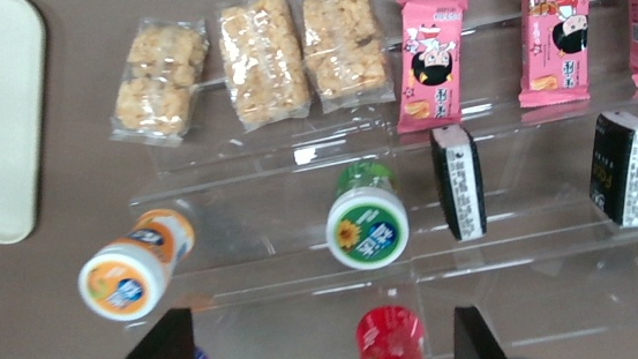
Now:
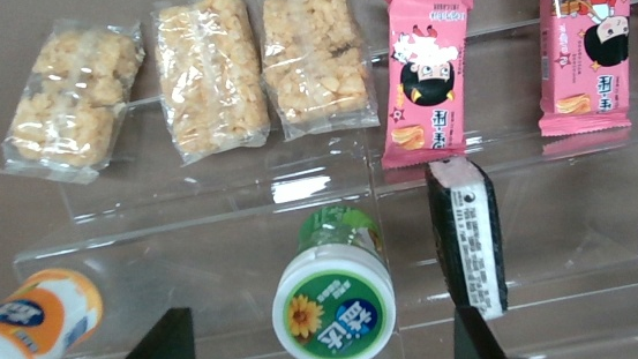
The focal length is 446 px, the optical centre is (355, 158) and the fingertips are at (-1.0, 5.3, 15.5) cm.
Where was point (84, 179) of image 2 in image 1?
[173, 144]
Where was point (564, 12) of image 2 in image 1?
[537, 12]
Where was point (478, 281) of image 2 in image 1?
[465, 212]
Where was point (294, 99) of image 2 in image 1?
[330, 81]
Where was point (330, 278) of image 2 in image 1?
[365, 208]
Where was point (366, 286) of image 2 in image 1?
[389, 214]
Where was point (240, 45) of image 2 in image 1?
[287, 39]
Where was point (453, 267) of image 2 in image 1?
[448, 203]
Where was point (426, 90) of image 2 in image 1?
[431, 74]
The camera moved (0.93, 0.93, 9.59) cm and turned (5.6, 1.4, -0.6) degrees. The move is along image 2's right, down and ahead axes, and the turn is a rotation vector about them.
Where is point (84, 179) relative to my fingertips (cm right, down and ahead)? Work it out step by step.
Same point in image 1: (173, 144)
Lens distortion: small
With the camera's turn undone = (173, 144) rotated by (-5.6, -1.4, 0.6) degrees = (160, 186)
Shift in x = 160 - 84 = 76 px
Pixels from centre = 160 - 355 = -195 px
Depth = (focal length * move right - pixels from centre * move ahead) / shift = (446 * 0.93 - (-195) * 9.59) / 76 = (414.78 - (-1870.05)) / 76 = 2284.83 / 76 = 30.1 cm
Right of the camera ~ -18.5 cm
Down from the camera ~ 1.4 cm
From the fingertips = (right, down, depth) - fingertips = (-18.5, 1.4, 30.1) - (-1.0, 5.3, 15.5) = (-17.5, -3.9, 14.6) cm
Between the fingers? no
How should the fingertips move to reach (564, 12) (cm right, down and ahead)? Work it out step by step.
Same point in image 1: (537, 12)
Lens distortion: small
With the camera's turn undone = (537, 12) rotated by (-5.6, -1.4, 0.6) degrees = (521, 62)
Shift in y = 62 - 12 = 50 px
Pixels from centre = 62 - 158 = -96 px
Depth = (focal length * move down - pixels from centre * move ahead) / shift = (446 * 0.93 - (-96) * 9.59) / 50 = (414.78 - (-920.64)) / 50 = 1335.42 / 50 = 26.7 cm
Right of the camera ~ 12.7 cm
Down from the camera ~ -8.9 cm
From the fingertips = (right, down, depth) - fingertips = (12.7, -8.9, 26.7) - (-1.0, 5.3, 15.5) = (13.7, -14.2, 11.2) cm
Between the fingers? no
